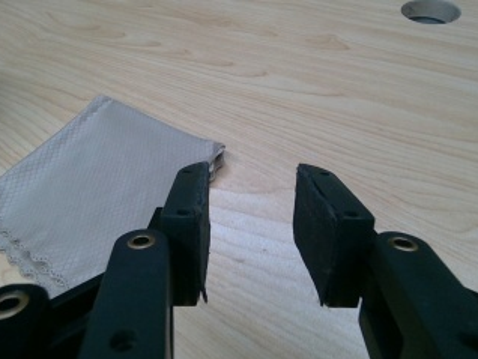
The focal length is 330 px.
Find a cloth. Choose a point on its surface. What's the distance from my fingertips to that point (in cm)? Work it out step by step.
Where the fingertips would meet: at (252, 199), depth: about 11.2 cm
Cloth: at (80, 194), depth: about 20.8 cm
Forward = object depth - fingertip depth = 20.8 - 11.2 = 9.6 cm
Right of the fingertips: about -10.2 cm
Down from the fingertips: about 0.3 cm
Distance = sqrt(forward^2 + right^2 + down^2) = sqrt(9.6^2 + (-10.2)^2 + 0.3^2) = 14.0 cm
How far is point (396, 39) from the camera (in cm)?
28.0
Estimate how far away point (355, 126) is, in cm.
22.1
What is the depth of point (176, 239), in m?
0.076
